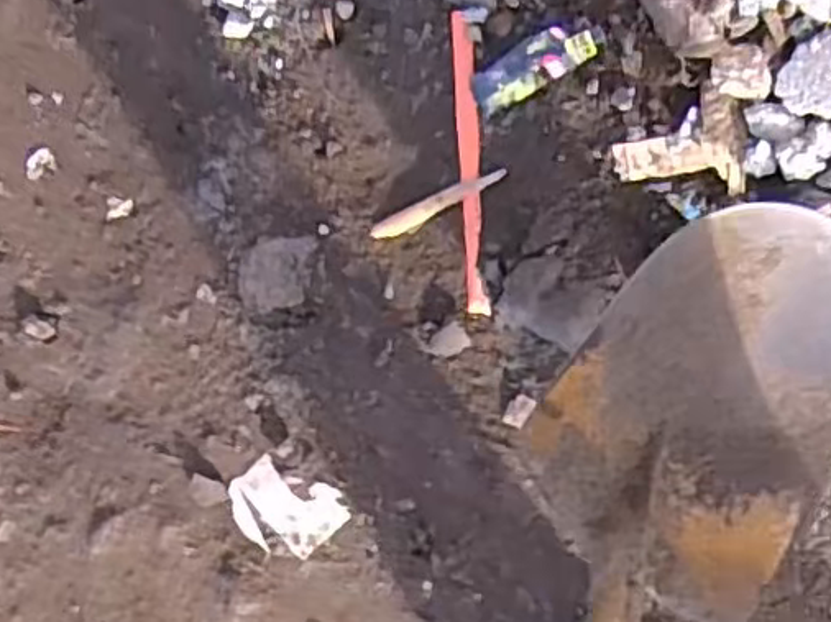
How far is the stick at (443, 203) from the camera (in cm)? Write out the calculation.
Opposite edges: (371, 238), (507, 170)
Real size: about 13.6 cm
Apparent size = sqrt((507 - 371)^2 + (238 - 170)^2) = 152 px
Focal length: about 1010 px
Depth = focal length * real size / apparent size = 1010 * 13.6 / 152 = 90.4 cm
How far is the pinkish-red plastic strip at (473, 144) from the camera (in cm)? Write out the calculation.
Opposite edges: (459, 10), (479, 315)
Real size: about 27.2 cm
Apparent size = sqrt((479 - 459)^2 + (315 - 10)^2) = 306 px
Depth = focal length * real size / apparent size = 1010 * 27.2 / 306 = 89.8 cm
